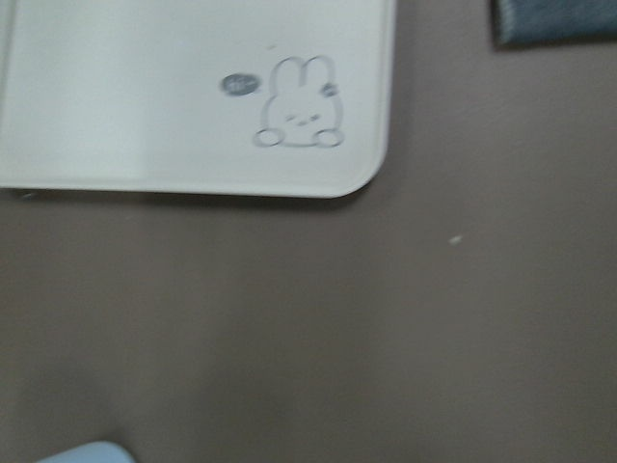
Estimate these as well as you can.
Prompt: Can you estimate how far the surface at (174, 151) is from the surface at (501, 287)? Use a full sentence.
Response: In the real scene, the surface at (501, 287) and the surface at (174, 151) are separated by 240mm, point to point.

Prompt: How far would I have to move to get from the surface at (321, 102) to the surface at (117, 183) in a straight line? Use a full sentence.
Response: The surface at (321, 102) and the surface at (117, 183) are 156mm apart.

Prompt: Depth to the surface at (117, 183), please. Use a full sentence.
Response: The surface at (117, 183) appears at a camera distance of 318mm.

